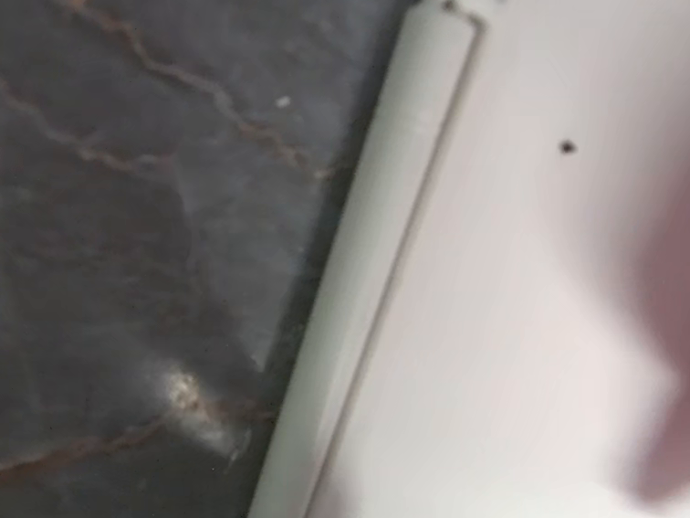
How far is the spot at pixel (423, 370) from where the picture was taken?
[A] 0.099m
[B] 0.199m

A

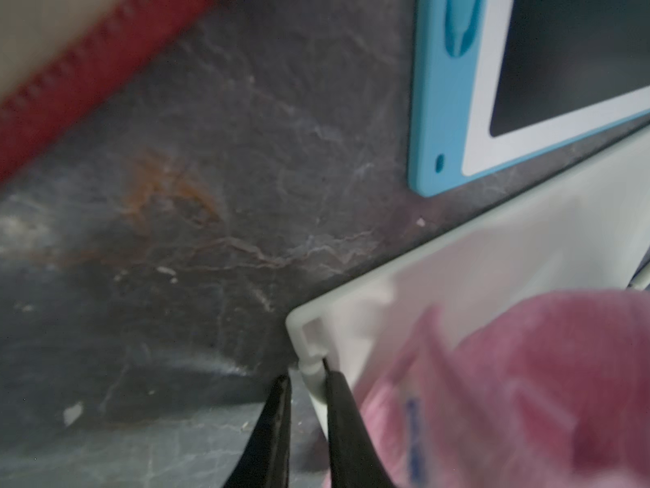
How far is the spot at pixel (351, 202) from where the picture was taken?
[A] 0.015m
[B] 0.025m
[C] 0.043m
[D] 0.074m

D

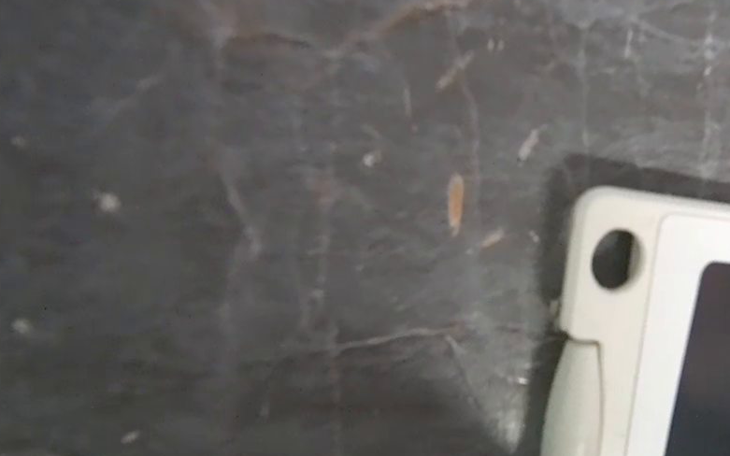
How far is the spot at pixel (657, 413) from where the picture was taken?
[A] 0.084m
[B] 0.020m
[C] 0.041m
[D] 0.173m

A

